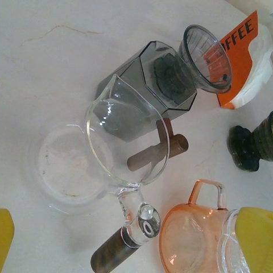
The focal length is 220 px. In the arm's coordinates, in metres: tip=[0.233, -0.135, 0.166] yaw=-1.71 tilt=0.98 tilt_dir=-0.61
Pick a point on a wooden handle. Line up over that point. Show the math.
Wooden handle: pixel (146, 157)
Going straight down, the gripper lands at: (34, 223)
Gap right in the picture ~ 0.097 m
Gap up in the picture ~ 0.067 m
Picture right, in the arm's axes = (cos(yaw), sin(yaw)) = (cos(-1.71), sin(-1.71)) = (-0.139, -0.990)
Picture up, in the arm's axes = (-sin(yaw), cos(yaw)) = (0.990, -0.139)
Move = gap right * picture right + gap up * picture up = 0.097 * (-0.139, -0.990) + 0.067 * (0.990, -0.139) = (0.053, -0.105) m
Goal = tip + move = (0.233, -0.135) + (0.053, -0.105) = (0.286, -0.240) m
Length of the move = sqrt(0.053**2 + (-0.105)**2) = 0.118 m
Lined up before the move (within 0.02 m)? 0.118 >= 0.02, so no
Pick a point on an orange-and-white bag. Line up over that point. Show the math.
Orange-and-white bag: pixel (242, 59)
Going straight down, the gripper lands at: (34, 223)
Gap right in the picture ~ 0.311 m
Gap up in the picture ~ 0.277 m
Picture right, in the arm's axes = (cos(yaw), sin(yaw)) = (cos(-1.71), sin(-1.71)) = (-0.139, -0.990)
Picture up, in the arm's axes = (-sin(yaw), cos(yaw)) = (0.990, -0.139)
Move = gap right * picture right + gap up * picture up = 0.311 * (-0.139, -0.990) + 0.277 * (0.990, -0.139) = (0.231, -0.346) m
Goal = tip + move = (0.233, -0.135) + (0.231, -0.346) = (0.464, -0.481) m
Length of the move = sqrt(0.231**2 + (-0.346)**2) = 0.416 m
Lined up before the move (within 0.02 m)? 0.416 >= 0.02, so no
